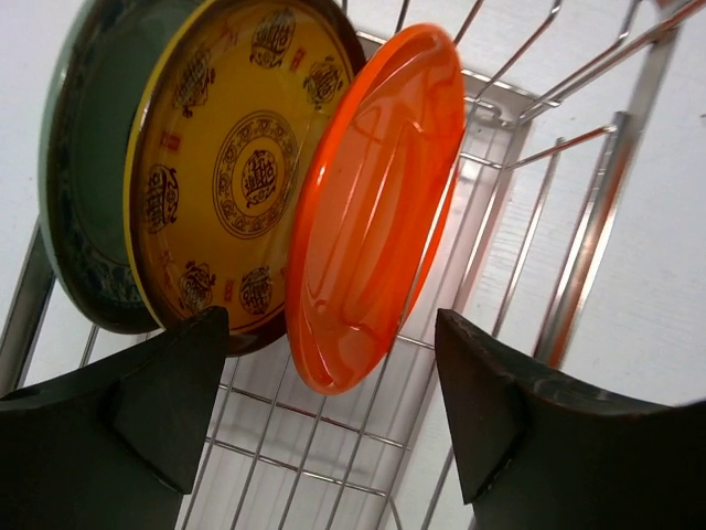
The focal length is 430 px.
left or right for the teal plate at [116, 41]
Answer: Left.
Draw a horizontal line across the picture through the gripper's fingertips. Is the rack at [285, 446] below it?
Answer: Yes.
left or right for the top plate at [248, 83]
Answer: Left.
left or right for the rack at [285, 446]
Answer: Left.
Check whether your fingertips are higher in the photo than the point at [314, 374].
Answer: Yes.
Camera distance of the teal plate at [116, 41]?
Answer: Looks like 0.116m.
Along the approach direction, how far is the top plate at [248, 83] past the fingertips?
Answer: I'd say 0.075m.
